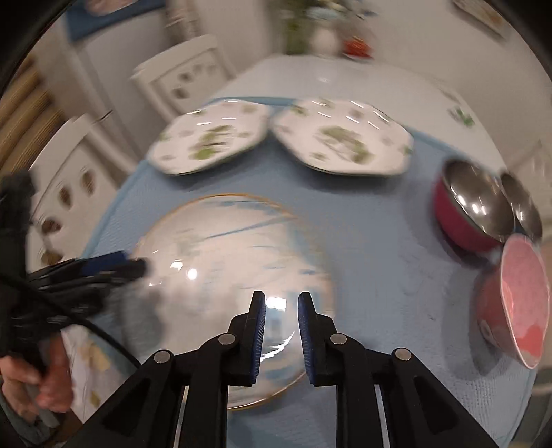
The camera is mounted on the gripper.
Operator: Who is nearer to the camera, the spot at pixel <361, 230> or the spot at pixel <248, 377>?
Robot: The spot at pixel <248, 377>.
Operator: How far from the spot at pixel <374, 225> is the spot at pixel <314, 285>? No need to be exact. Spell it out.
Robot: Ninety-four millimetres.
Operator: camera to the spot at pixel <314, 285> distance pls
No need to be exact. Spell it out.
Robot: One hundred eighty millimetres.
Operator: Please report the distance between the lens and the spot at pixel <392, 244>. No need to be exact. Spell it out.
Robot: One hundred ninety-seven millimetres.
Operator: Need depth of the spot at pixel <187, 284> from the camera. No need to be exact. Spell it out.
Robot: One hundred ninety millimetres.
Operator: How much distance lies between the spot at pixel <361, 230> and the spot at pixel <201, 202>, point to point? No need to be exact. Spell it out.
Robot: One hundred seventy millimetres.
